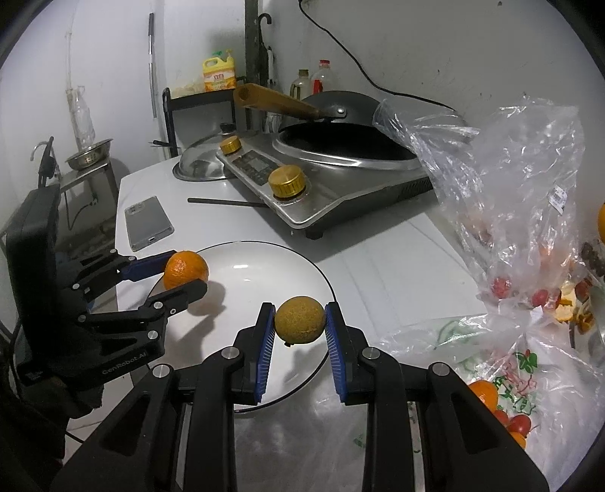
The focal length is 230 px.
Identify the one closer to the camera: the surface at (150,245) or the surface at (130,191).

It looks like the surface at (150,245) is nearer.

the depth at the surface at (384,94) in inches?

Close to 20.5 inches.

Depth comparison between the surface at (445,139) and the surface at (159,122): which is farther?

That's the surface at (159,122).

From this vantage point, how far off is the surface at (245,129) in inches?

40.6 inches from the camera.

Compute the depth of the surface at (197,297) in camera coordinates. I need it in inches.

Roughly 6.9 inches from the viewpoint.

